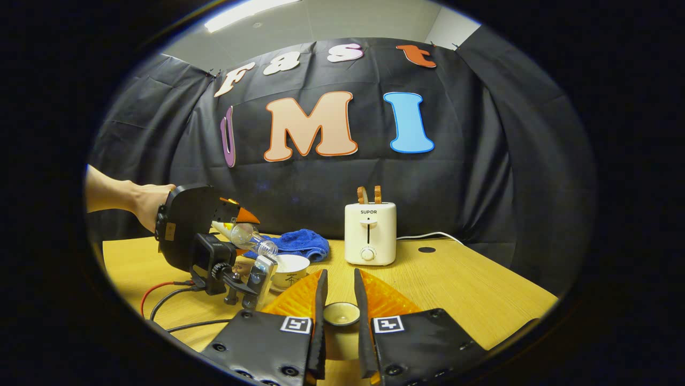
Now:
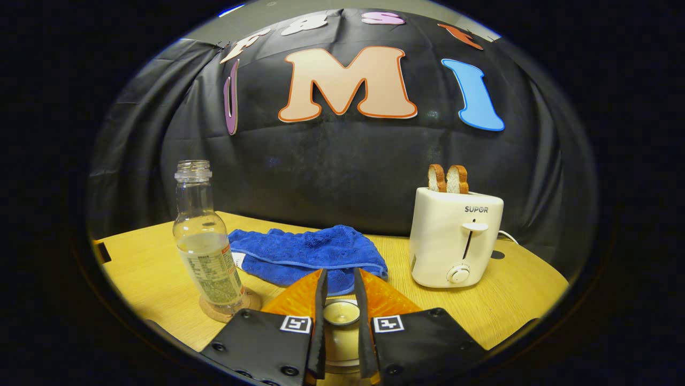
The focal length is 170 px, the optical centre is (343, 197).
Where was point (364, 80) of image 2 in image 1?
[320, 127]
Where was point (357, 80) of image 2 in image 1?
[316, 127]
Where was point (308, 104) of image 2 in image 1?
[283, 148]
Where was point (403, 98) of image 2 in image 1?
[347, 139]
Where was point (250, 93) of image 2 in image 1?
[242, 133]
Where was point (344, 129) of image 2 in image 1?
[308, 165]
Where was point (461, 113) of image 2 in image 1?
[392, 143]
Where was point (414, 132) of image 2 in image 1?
[355, 163]
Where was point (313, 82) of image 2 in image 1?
[286, 130]
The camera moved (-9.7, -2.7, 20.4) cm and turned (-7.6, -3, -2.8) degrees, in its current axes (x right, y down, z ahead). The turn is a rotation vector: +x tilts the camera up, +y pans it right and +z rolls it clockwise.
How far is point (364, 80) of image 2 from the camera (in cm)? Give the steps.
Same point in image 1: (320, 127)
Lens distortion: too large to triangulate
Estimated depth ≈ 35.6 cm
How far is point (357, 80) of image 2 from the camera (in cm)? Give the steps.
Same point in image 1: (316, 127)
Lens distortion: too large to triangulate
Estimated depth ≈ 35.7 cm
